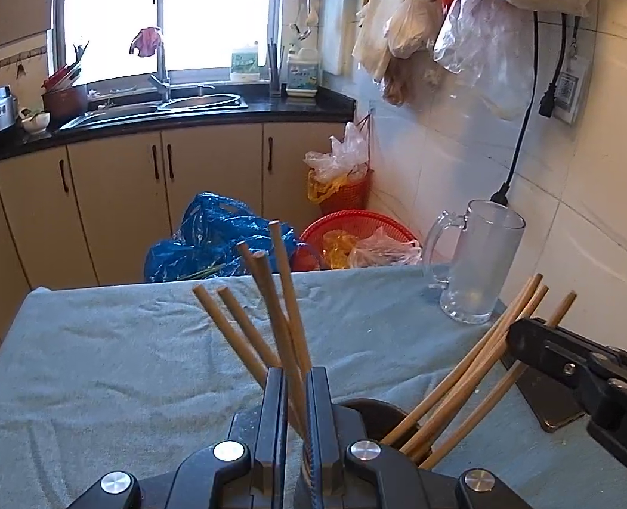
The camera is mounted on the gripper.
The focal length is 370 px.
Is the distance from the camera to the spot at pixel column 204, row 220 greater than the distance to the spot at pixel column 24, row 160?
no
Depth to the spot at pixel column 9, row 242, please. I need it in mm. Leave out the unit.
1134
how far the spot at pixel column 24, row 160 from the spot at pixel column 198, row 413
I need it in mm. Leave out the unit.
1312
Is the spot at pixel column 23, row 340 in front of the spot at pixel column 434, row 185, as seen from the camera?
yes
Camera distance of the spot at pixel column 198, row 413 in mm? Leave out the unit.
312
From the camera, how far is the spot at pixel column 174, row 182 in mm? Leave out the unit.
1274
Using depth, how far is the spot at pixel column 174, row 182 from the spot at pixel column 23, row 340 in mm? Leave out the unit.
1010
